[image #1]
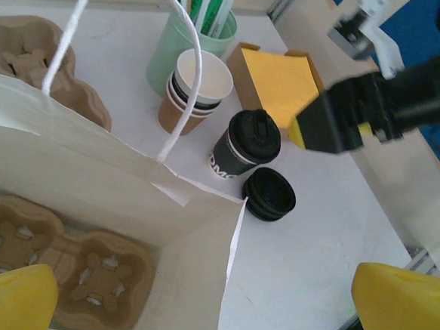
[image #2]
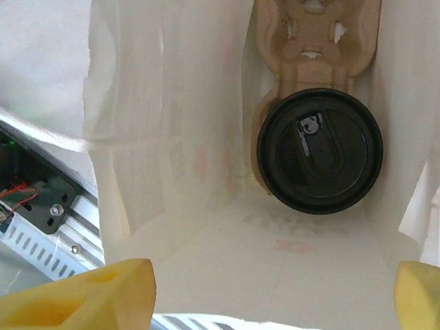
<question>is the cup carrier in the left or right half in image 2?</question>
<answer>right</answer>
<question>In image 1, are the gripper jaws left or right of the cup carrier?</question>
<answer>right</answer>
